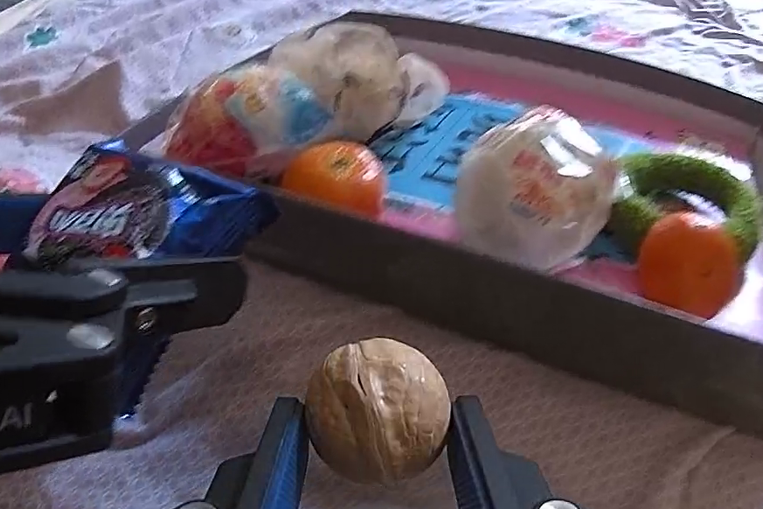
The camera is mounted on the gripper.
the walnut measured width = 3.0 cm.
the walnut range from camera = 10.4 cm.
